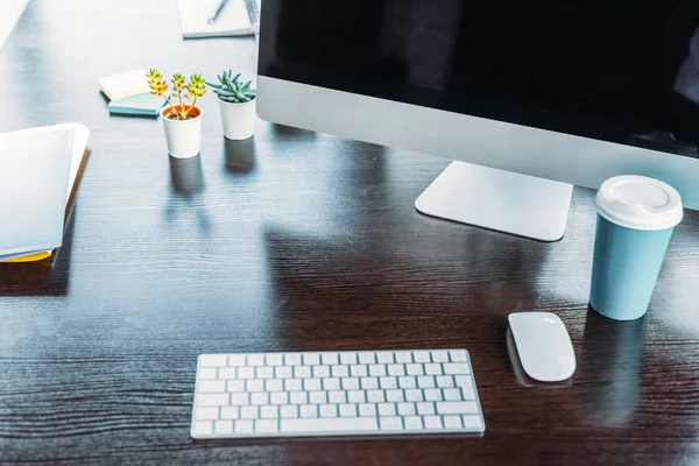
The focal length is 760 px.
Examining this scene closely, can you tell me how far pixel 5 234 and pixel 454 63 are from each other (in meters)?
0.60

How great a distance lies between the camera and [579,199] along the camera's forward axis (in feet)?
3.58

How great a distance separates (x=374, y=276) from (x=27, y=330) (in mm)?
404

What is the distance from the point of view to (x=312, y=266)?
3.12 ft

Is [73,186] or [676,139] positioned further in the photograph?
[73,186]

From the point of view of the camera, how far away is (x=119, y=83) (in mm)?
1338

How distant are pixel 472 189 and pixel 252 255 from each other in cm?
33

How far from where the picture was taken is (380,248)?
0.99 meters

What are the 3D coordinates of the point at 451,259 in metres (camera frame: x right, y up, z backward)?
(0.13, -0.03, -0.97)

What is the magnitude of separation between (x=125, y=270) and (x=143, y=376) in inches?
7.6

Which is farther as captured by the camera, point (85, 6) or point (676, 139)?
point (85, 6)

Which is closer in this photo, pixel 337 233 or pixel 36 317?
pixel 36 317

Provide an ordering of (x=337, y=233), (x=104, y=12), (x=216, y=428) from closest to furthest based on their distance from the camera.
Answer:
(x=216, y=428), (x=337, y=233), (x=104, y=12)

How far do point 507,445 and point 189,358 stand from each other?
0.34 metres

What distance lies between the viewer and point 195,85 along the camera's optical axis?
45.1 inches

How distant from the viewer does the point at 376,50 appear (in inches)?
37.8

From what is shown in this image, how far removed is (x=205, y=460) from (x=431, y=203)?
508mm

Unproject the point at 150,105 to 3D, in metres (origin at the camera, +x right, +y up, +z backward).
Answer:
(-0.34, 0.22, -1.28)

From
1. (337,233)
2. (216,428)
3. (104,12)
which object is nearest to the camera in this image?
(216,428)

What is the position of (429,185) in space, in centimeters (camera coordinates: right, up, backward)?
(12, 7, -110)

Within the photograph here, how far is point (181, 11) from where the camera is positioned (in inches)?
65.7

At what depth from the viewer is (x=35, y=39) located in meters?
1.53

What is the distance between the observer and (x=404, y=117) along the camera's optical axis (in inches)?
38.8
